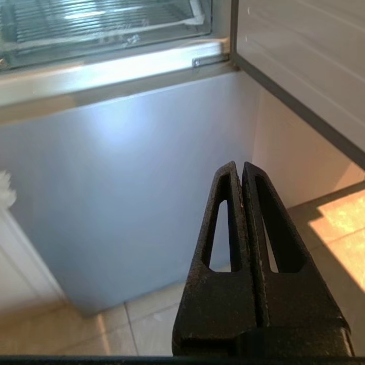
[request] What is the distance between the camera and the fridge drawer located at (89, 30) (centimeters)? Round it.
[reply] Estimated at 70 cm.
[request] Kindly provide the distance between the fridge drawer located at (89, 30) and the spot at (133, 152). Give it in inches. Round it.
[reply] Straight line: 11 in.
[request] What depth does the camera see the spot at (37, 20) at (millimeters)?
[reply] It's about 654 mm away.
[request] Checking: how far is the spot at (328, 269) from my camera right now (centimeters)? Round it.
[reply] 123 cm or so.
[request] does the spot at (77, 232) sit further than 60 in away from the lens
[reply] No.
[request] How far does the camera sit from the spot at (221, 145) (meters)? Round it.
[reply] Around 0.85 m.
